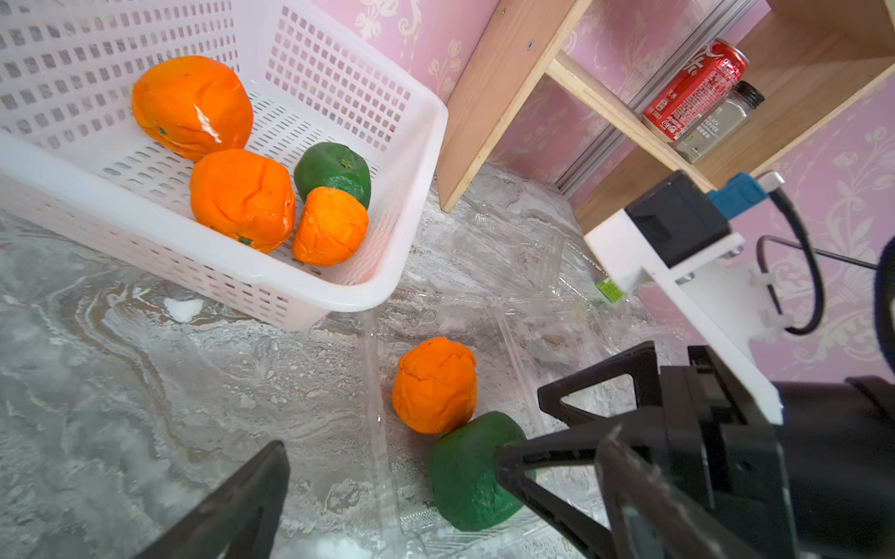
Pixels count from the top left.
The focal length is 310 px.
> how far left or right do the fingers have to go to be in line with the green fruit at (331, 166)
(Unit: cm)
It's 10.2cm to the left.
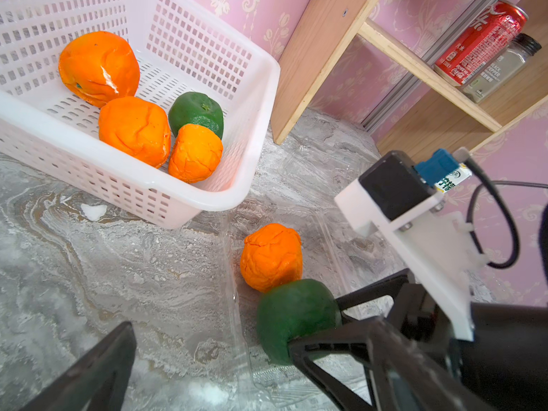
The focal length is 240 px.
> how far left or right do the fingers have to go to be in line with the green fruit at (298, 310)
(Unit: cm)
It's 3.6cm to the right.
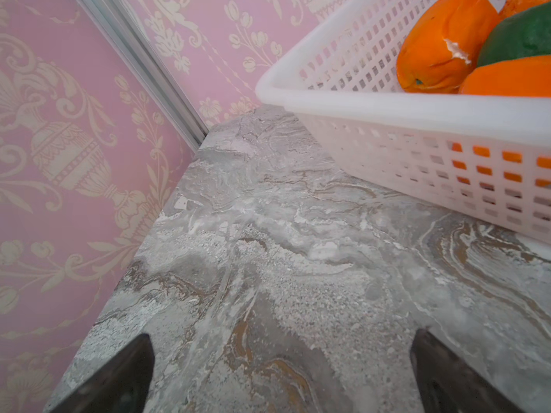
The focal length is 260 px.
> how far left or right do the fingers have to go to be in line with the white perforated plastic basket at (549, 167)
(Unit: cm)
It's 9.7cm to the right.
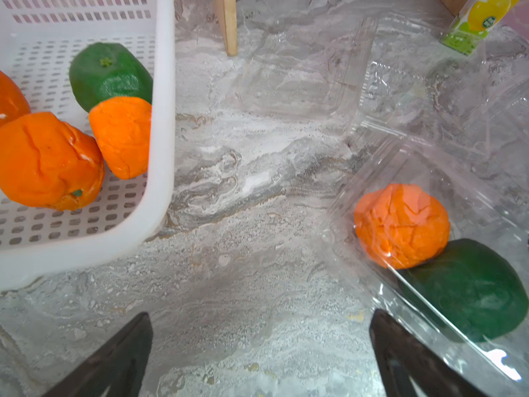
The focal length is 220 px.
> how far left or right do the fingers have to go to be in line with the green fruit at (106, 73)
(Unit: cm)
It's 13.9cm to the left.
